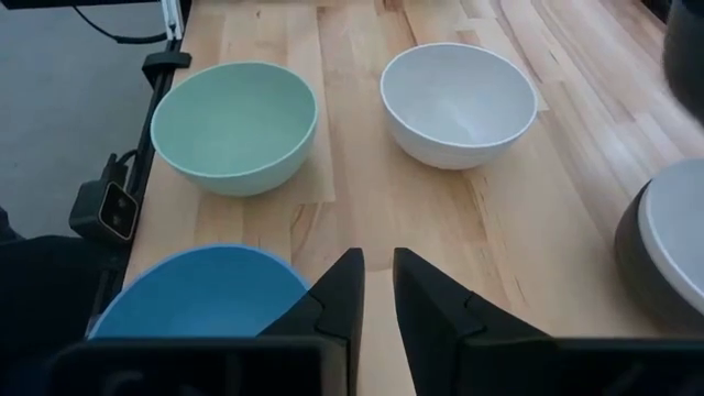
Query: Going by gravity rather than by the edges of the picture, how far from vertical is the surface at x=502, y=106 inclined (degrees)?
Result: 35
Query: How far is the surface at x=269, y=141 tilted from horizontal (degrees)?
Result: 22
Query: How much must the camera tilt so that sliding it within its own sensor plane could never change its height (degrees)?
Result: 34
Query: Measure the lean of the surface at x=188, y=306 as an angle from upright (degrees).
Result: 30
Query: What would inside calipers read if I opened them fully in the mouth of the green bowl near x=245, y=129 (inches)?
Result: 5.5
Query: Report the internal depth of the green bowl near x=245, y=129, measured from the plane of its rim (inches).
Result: 2.5
